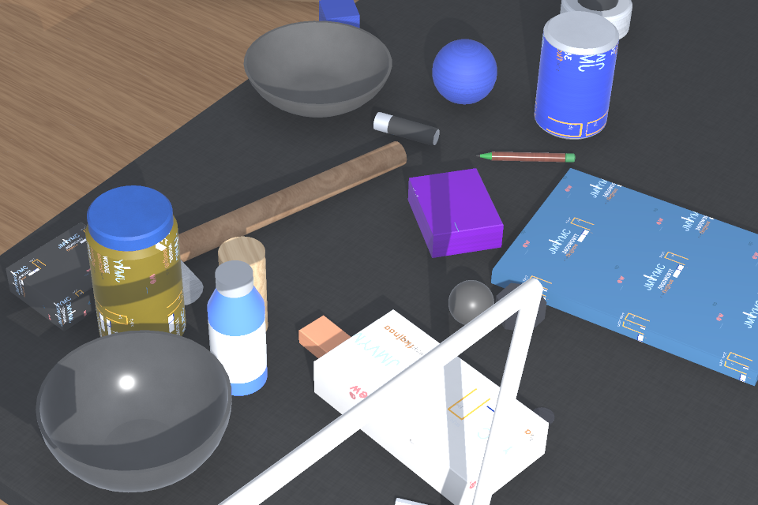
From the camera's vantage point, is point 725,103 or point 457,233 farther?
point 725,103

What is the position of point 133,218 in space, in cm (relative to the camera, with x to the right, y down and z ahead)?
(-19.7, -2.8, 123.1)

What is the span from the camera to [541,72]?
151.9 cm

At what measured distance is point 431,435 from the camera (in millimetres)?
1195

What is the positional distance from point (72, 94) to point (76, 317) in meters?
1.520

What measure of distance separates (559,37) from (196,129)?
374mm

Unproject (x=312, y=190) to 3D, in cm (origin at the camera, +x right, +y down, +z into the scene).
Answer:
(-6.3, -5.8, 144.0)

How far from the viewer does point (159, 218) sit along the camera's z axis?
123.2 centimetres

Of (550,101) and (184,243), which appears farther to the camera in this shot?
(550,101)

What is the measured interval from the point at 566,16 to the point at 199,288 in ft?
1.520

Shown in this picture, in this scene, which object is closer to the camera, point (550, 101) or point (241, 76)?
point (550, 101)

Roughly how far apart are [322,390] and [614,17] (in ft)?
2.008

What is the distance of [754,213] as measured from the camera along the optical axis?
146.4 centimetres

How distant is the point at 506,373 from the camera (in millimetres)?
1002

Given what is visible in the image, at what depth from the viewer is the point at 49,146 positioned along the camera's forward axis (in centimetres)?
266.4

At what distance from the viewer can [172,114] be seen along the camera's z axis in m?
2.740

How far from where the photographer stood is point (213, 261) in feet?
4.581
